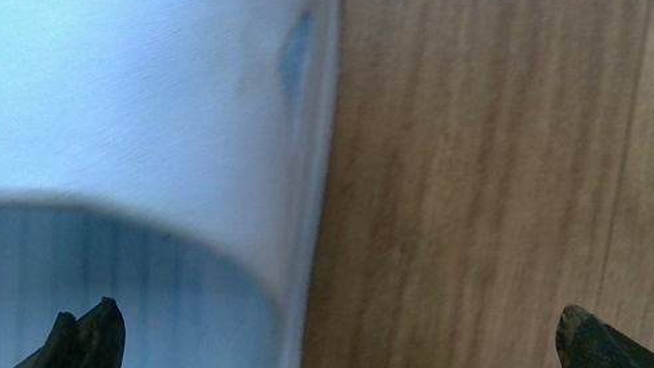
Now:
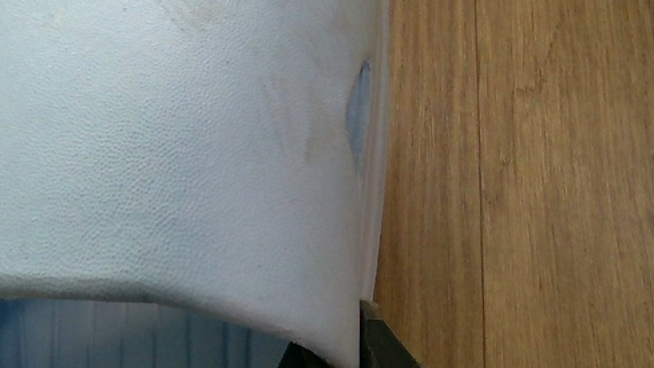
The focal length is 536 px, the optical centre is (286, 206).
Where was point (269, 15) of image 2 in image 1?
moved
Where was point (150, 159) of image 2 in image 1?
moved
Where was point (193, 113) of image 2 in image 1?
moved
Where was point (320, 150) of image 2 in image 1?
moved
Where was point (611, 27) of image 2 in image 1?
out of view
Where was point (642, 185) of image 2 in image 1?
out of view
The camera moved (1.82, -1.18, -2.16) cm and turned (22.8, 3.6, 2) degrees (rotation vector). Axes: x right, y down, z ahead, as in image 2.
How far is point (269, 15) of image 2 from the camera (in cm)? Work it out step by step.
Same point in image 1: it moved, so can't triangulate
Depth ≈ 8.3 cm
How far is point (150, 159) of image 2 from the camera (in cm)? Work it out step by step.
Same point in image 1: it moved, so can't triangulate
Depth ≈ 7.0 cm
